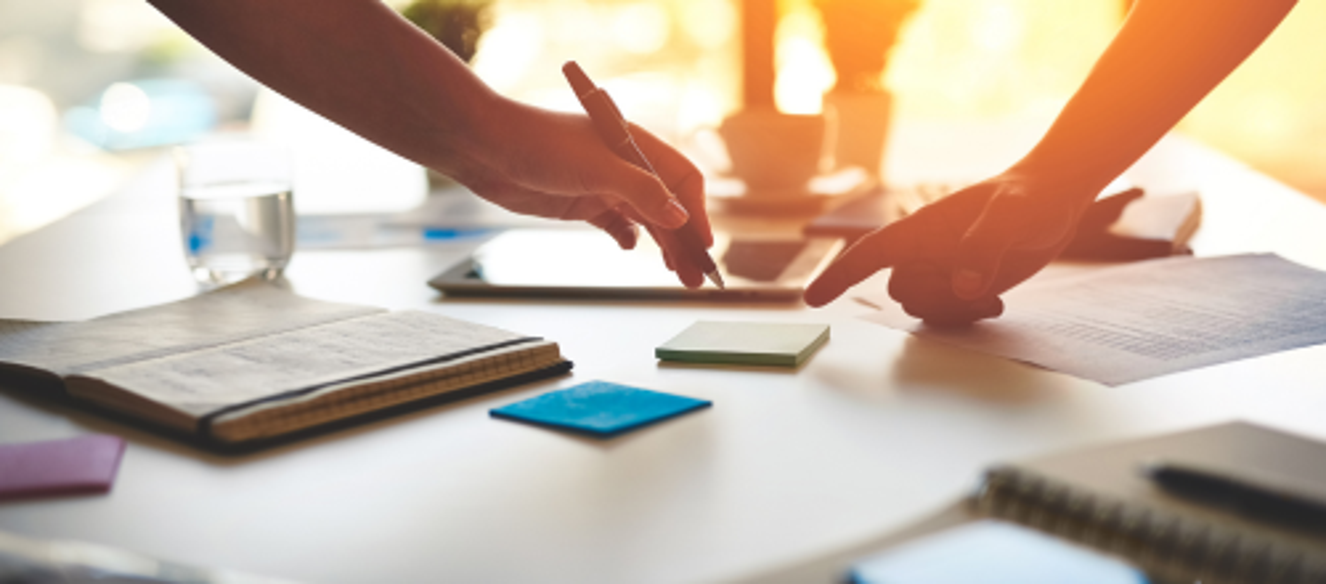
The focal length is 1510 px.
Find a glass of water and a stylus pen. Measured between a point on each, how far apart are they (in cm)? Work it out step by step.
Glass of water: pixel (237, 211), depth ≈ 88.7 cm
Stylus pen: pixel (632, 155), depth ≈ 82.2 cm
Difference across the image ≈ 23.5 cm
Depth difference = 88.7 - 82.2 = 6.5 cm
Straight-line distance = √(difference across the image² + depth difference²) = √(23.5² + 6.5²) = 24.4 cm
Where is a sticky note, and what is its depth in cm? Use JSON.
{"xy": [600, 407], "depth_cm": 64.1}
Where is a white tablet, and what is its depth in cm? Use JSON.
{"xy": [632, 266], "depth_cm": 92.1}
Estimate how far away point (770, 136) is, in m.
1.18
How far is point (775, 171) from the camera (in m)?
1.19
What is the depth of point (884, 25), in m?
1.24
